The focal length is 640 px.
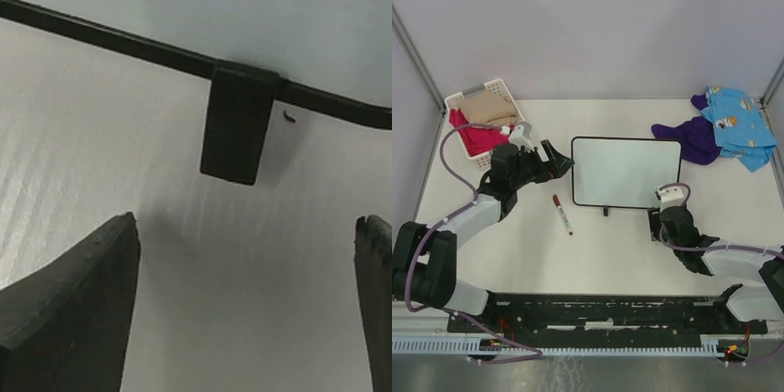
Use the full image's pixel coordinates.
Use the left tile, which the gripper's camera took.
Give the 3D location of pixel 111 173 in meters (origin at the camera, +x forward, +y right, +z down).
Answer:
(0.162, -0.021, -0.006)

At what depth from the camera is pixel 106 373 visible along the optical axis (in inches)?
4.70

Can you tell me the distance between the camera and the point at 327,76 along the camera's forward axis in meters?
0.13

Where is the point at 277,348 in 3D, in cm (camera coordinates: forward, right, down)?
(16.0, 2.1, 3.8)

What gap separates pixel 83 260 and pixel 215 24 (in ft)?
0.17

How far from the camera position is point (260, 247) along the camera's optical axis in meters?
0.16

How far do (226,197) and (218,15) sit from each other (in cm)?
5.5

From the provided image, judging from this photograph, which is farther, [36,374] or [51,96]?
[51,96]

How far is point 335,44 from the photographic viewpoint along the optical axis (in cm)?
11.7

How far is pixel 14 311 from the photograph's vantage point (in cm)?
9.3

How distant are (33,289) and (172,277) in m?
0.06

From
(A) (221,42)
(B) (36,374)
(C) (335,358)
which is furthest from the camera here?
(C) (335,358)

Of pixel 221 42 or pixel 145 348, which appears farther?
pixel 145 348

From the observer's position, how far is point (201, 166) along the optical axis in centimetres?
15.6

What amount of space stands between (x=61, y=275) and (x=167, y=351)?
0.06 m

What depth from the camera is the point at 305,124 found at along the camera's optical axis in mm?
161

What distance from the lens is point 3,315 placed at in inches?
3.59
